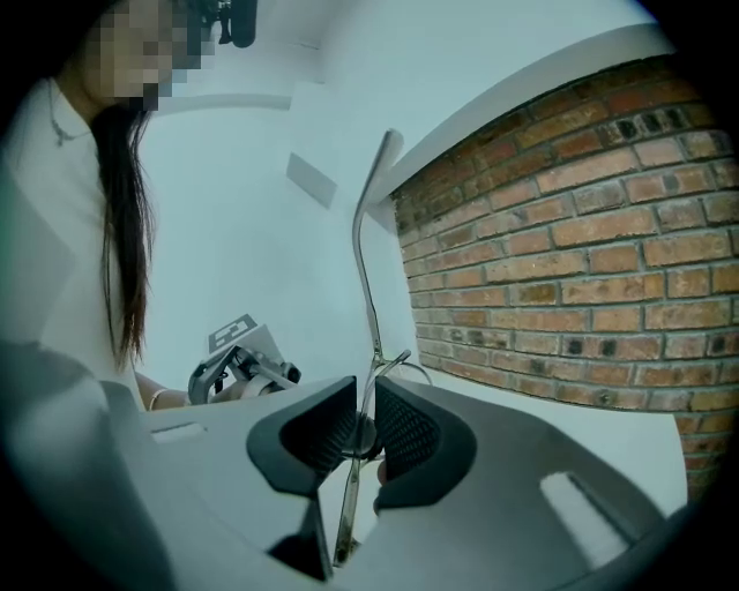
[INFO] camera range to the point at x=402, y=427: 77 millimeters
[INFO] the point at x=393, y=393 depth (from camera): 86 millimeters
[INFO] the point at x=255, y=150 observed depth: 530 millimeters
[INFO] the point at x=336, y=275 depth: 620 millimeters
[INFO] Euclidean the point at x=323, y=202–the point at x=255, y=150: 402 millimeters
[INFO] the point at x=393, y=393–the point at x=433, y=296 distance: 525 millimeters
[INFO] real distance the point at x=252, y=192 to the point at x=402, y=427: 791 millimeters
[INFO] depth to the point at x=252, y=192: 531 millimeters
